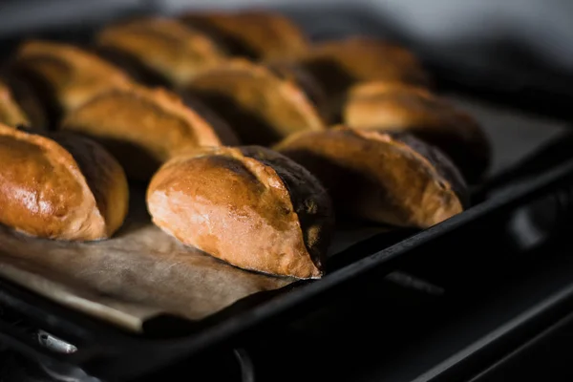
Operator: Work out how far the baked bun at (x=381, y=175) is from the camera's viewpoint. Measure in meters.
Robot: ~0.578 m
